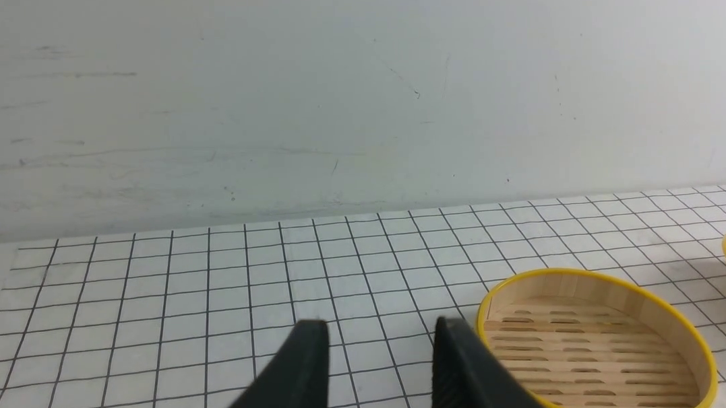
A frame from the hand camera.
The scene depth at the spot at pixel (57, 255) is 76.6 cm.
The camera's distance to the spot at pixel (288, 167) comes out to 79.5 cm.
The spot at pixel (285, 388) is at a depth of 8.6 cm.
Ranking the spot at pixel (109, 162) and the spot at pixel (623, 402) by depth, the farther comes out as the spot at pixel (109, 162).
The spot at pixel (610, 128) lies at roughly 88.9 cm from the camera.
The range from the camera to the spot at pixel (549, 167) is 90.1 cm.
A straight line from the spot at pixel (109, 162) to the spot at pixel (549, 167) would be 60.5 cm long.
